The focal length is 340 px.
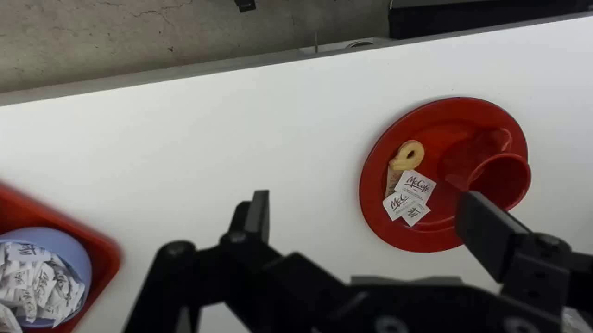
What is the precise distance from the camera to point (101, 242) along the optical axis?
0.510 meters

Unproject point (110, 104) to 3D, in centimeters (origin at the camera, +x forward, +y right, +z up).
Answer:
(44.4, -24.3, 8.3)

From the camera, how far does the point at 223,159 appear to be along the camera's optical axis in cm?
48.9

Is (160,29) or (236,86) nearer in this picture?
(236,86)

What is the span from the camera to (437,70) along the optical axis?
1.533 ft

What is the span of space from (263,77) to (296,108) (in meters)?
0.062

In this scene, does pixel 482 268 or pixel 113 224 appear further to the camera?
pixel 482 268

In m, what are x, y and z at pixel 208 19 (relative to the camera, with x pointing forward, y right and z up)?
(1.252, -0.326, 0.547)

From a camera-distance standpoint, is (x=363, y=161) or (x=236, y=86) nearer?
(x=236, y=86)

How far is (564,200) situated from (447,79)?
32.0cm

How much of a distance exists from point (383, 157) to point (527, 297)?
1.386 ft

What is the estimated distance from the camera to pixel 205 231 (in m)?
0.535

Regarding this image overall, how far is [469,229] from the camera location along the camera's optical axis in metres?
0.150

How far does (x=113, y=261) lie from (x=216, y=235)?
16.1 centimetres

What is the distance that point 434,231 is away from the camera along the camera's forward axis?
0.570 metres

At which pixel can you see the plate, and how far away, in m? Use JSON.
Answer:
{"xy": [377, 175], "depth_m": 0.510}

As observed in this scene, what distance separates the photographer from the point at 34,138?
1.483 ft

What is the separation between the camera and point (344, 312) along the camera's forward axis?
0.077 metres
